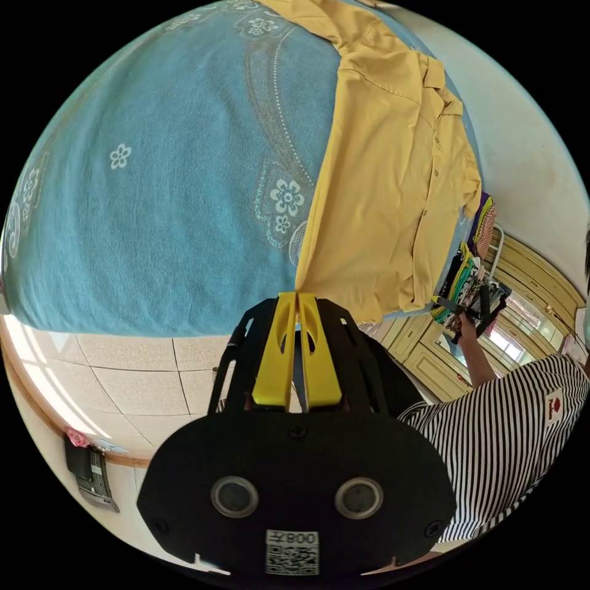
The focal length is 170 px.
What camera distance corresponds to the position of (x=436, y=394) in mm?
1208

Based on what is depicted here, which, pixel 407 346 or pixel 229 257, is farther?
pixel 407 346

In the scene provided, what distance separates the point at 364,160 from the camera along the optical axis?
0.478 feet

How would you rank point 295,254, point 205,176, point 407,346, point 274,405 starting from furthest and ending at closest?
point 407,346 → point 295,254 → point 205,176 → point 274,405

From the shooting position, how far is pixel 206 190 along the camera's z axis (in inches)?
4.07

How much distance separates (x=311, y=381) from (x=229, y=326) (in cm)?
13.1

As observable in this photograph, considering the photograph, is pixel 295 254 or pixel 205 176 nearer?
pixel 205 176

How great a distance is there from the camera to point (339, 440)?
0.044 m

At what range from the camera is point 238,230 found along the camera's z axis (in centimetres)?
13.1

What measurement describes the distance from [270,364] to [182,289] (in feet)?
0.360

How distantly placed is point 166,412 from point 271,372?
1.264 metres

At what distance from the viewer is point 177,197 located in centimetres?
9.5

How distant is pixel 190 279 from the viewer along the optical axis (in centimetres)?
13.0

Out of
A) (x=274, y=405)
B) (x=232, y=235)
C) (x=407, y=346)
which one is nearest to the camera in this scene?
(x=274, y=405)

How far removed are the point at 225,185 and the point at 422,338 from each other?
1.849m

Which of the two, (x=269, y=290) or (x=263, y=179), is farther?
(x=269, y=290)

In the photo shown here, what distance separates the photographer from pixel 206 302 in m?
0.147

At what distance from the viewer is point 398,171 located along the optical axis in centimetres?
16.5

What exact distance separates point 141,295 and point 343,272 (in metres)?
0.218

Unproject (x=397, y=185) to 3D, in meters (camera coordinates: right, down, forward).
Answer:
(0.135, -0.155, 0.177)

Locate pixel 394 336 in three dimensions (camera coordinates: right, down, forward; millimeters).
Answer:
(1017, 370, 1612)

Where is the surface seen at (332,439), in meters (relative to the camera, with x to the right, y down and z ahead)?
(0.011, 0.044, 0.044)

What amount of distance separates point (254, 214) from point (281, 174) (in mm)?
43
